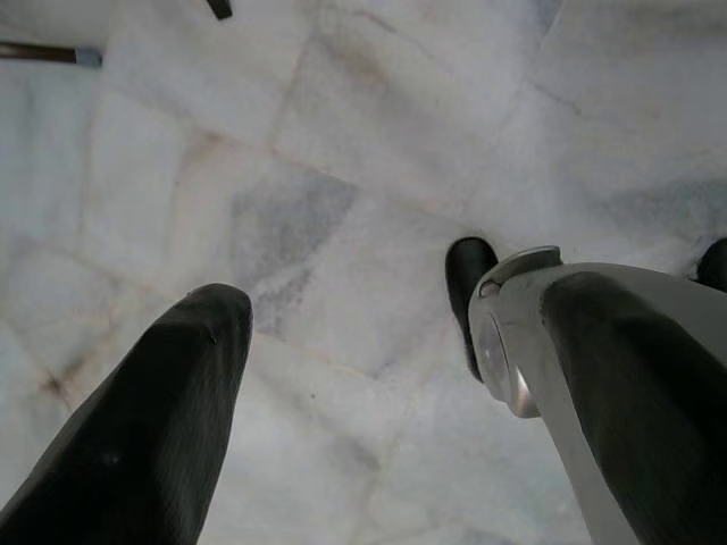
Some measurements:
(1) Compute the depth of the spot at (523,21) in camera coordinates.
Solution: About 56.2 centimeters
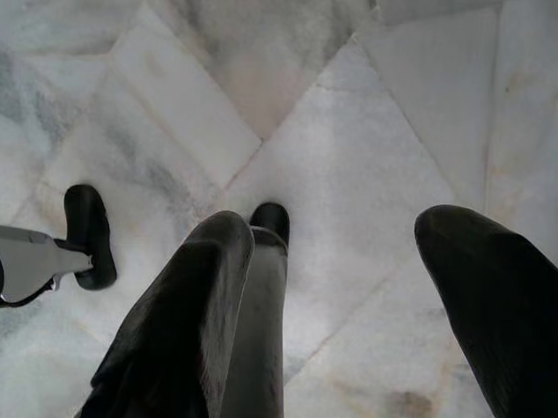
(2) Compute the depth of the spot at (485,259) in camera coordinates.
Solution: About 7.3 centimeters
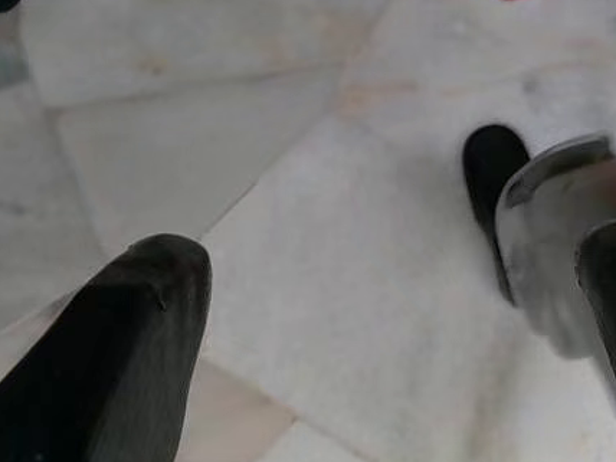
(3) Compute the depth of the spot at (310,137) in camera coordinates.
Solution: About 62.1 centimeters
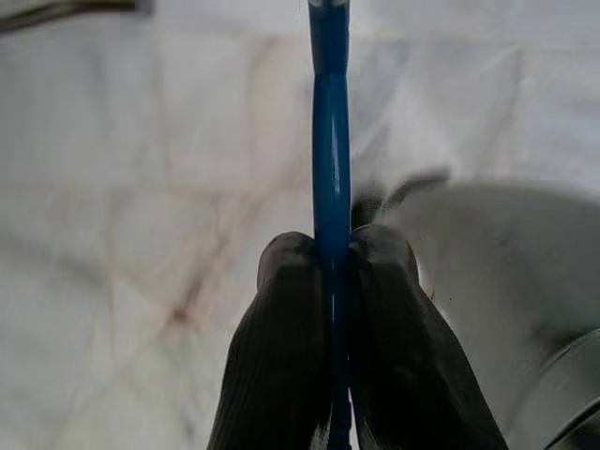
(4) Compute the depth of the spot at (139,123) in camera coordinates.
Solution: About 63.2 centimeters
